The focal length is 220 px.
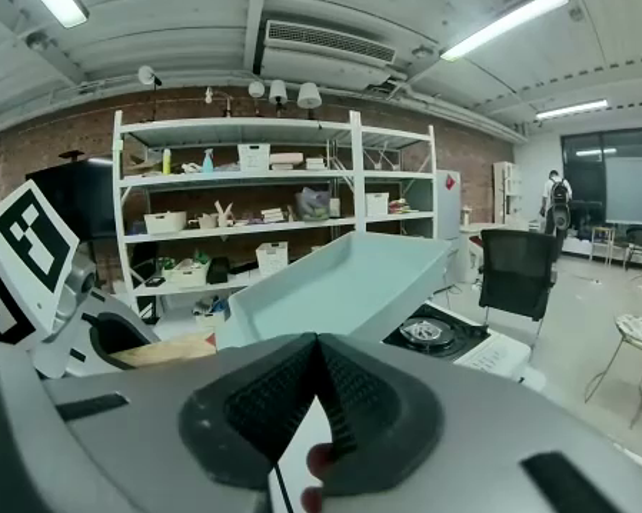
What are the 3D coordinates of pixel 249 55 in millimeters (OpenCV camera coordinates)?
(-720, -2020, 1569)

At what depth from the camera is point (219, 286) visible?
1620 millimetres

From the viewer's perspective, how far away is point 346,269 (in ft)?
1.01

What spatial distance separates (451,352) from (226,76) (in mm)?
2798

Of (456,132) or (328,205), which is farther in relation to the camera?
(456,132)

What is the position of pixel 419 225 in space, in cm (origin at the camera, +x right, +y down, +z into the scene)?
(127.1, -38.7, 262.3)

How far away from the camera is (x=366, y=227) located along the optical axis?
279.0 centimetres

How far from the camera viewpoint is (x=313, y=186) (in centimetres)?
243.9

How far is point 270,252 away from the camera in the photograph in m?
1.79

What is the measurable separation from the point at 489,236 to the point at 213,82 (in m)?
2.98

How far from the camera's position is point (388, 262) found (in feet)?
0.89

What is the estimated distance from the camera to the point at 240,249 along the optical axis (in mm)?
2289

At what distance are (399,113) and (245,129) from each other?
7.591 feet

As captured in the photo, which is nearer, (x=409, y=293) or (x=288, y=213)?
(x=409, y=293)

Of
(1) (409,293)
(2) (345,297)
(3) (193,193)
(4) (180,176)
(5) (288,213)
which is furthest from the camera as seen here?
(3) (193,193)

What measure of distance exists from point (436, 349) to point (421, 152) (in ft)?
10.92

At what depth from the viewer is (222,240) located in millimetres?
2203

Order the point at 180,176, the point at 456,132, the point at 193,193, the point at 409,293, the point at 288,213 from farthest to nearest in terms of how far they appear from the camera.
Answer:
the point at 456,132, the point at 193,193, the point at 288,213, the point at 180,176, the point at 409,293

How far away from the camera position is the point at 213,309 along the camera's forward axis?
1.73 m

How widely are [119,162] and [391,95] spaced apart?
3.05 metres

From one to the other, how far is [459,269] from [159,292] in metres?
3.66

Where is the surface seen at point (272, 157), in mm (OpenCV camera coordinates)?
(-382, -772, 1557)

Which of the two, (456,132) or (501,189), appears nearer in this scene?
(456,132)
